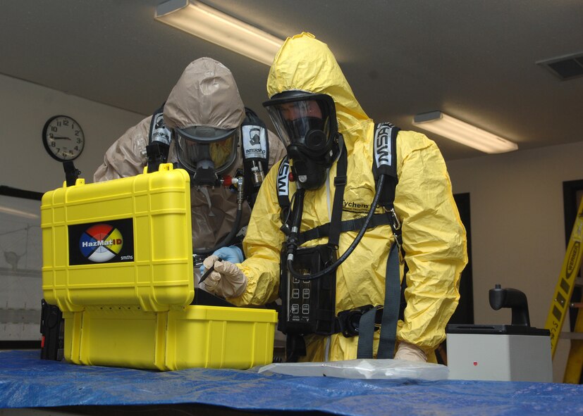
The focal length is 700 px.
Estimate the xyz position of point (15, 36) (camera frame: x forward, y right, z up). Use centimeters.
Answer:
(434, -171, 106)

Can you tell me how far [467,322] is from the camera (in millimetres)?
6969

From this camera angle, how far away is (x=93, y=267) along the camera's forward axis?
1812 mm

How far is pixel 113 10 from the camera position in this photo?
155 inches

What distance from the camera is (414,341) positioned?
1864mm

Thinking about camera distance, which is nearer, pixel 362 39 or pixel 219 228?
pixel 219 228

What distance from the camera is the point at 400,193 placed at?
2014 mm

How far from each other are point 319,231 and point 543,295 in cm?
503

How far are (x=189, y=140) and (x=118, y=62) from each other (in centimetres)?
263

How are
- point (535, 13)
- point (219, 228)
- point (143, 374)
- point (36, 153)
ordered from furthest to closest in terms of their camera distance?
point (36, 153), point (535, 13), point (219, 228), point (143, 374)

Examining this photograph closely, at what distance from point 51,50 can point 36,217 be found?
1.35 meters

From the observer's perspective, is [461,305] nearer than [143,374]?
No

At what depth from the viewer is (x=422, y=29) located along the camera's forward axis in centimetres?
406

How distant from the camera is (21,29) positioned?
13.9 feet

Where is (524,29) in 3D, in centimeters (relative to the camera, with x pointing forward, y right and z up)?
(404, 134, 103)

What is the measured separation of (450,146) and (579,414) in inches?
231

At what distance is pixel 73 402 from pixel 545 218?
6.02 metres

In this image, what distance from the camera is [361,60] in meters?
4.54

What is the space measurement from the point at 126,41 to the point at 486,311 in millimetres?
4358

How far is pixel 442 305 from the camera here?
1910 millimetres

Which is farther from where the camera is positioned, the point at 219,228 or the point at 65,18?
the point at 65,18

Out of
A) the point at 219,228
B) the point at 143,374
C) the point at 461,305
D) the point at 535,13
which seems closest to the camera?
the point at 143,374

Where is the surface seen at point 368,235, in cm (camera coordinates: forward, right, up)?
(201, 22, -8)
